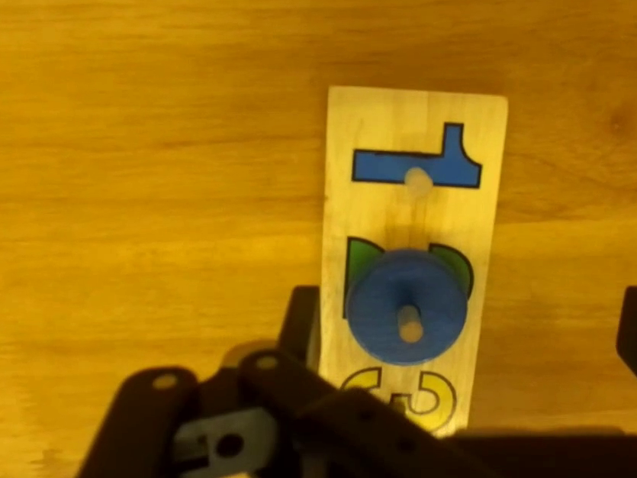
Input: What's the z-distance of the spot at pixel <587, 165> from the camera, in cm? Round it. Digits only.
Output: 18
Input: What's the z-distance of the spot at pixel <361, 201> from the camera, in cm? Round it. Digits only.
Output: 18
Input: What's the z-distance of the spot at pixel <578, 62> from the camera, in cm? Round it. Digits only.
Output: 17
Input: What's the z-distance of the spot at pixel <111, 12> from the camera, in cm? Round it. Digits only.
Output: 17
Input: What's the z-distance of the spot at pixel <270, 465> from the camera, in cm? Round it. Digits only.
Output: 12
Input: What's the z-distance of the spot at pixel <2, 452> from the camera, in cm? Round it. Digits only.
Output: 22
